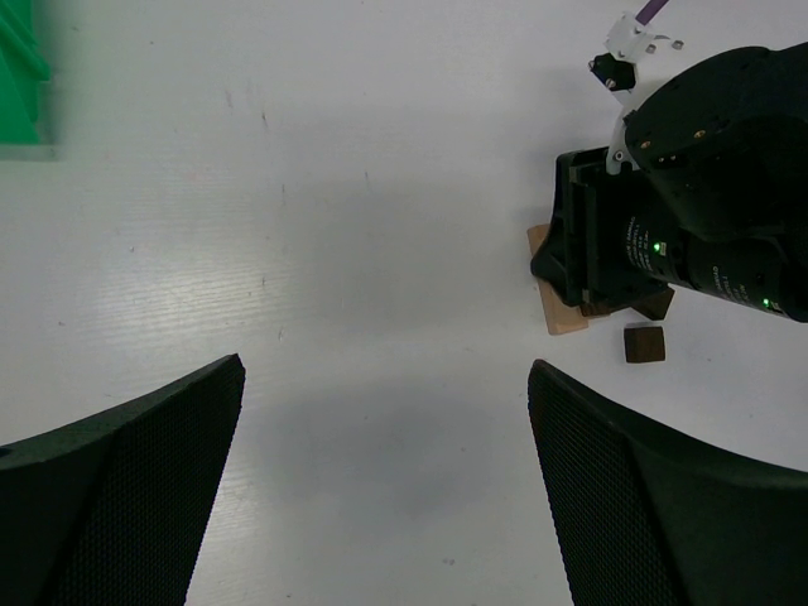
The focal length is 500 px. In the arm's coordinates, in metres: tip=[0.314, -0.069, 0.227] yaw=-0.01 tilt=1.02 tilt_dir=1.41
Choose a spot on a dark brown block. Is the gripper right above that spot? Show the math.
Dark brown block: at (644, 341)
Going straight down, the gripper lands at: (324, 366)
Error right in the image ≈ 0.268 m
Error up in the image ≈ 0.024 m
Image right, in the arm's axes = (cos(yaw), sin(yaw)) = (cos(-0.01), sin(-0.01)) = (1.000, -0.010)
Image up, in the arm's axes = (-sin(yaw), cos(yaw)) = (0.010, 1.000)
Move = error right × image right + error up × image up = 0.268 × (1.000, -0.010) + 0.024 × (0.010, 1.000) = (0.268, 0.021) m
Goal = tip + move = (0.314, -0.069) + (0.268, 0.021) = (0.582, -0.048) m
Distance to move = √(0.268² + 0.021²) = 0.269 m
Lined up (within 0.02 m)? 0.269 ≥ 0.02, so no
